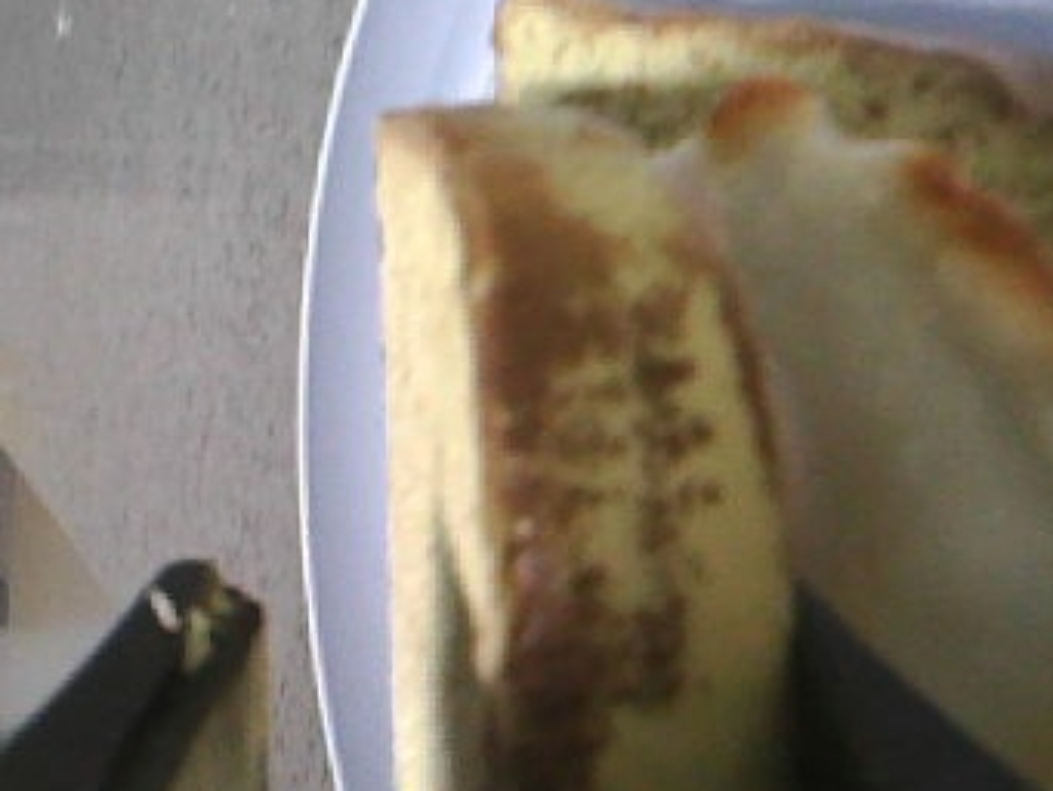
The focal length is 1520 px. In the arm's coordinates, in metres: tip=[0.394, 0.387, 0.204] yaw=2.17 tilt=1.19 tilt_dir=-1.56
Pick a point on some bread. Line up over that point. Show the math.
Bread: at (585, 511)
Where the gripper would land: (473, 669)
Error right in the picture ≈ 0.028 m
Error up in the picture ≈ 0.011 m
Picture right, in the arm's axes = (cos(yaw), sin(yaw)) = (cos(2.17), sin(2.17)) = (-0.564, 0.826)
Picture up, in the arm's axes = (-sin(yaw), cos(yaw)) = (-0.826, -0.564)
Move = error right × picture right + error up × picture up = 0.028 × (-0.564, 0.826) + 0.011 × (-0.826, -0.564) = (-0.025, 0.017) m
New position = tip + move = (0.394, 0.387) + (-0.025, 0.017) = (0.369, 0.404) m
Length of the move = √((-0.025)² + 0.017²) = 0.030 m
Lined up before the move (within 0.02 m)? 0.030 ≥ 0.02, so no
